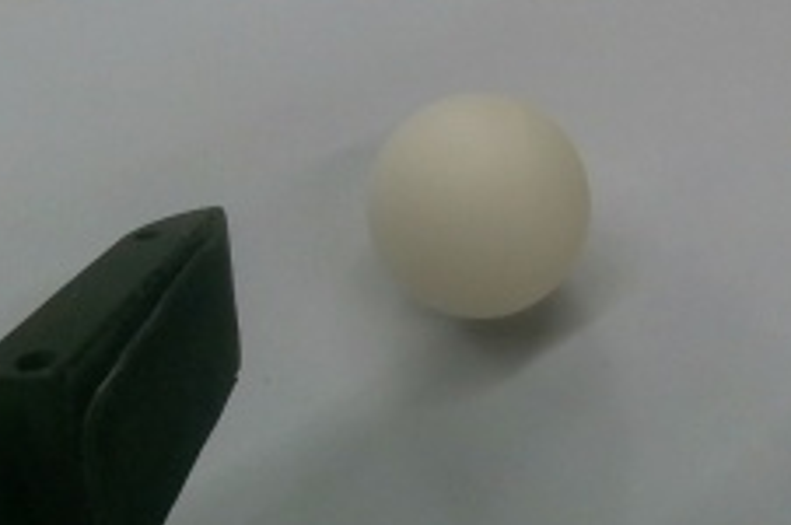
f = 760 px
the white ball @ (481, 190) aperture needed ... 4 centimeters
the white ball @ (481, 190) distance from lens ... 12 centimeters
